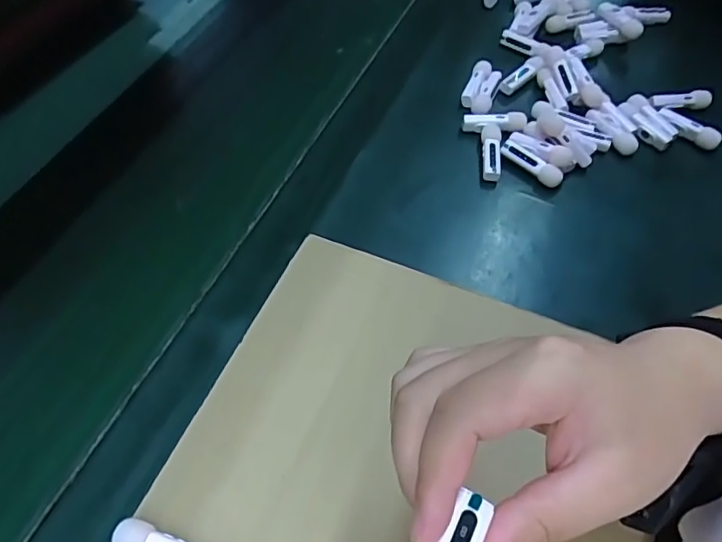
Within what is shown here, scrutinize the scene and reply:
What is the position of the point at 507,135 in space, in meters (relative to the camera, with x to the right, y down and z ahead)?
(0.151, -0.140, 0.557)

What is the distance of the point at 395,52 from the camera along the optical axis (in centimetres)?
63.4

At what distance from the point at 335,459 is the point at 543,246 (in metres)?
0.26

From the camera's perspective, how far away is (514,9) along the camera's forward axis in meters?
0.68

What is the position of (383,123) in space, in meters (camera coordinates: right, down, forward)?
(0.023, -0.154, 0.567)

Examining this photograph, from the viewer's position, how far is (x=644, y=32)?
0.63 m

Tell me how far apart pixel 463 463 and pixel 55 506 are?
0.32 metres

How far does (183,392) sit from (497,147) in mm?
363

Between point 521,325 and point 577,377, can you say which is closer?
point 577,377

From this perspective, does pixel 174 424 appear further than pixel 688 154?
No

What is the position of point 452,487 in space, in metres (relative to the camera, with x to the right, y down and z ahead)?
(0.029, 0.069, 0.174)

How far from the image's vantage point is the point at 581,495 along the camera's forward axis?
18.3 cm

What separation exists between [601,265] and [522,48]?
299 millimetres

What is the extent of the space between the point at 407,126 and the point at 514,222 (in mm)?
158

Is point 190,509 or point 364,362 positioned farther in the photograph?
point 364,362

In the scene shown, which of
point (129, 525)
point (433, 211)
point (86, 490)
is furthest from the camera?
point (433, 211)

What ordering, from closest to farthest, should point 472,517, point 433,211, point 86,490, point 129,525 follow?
point 472,517
point 129,525
point 86,490
point 433,211

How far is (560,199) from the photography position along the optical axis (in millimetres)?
510

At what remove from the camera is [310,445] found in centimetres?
37.4

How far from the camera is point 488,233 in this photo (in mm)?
491

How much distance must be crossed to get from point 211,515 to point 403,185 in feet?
1.06

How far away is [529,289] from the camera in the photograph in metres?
0.46

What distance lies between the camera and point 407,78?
61.2 cm
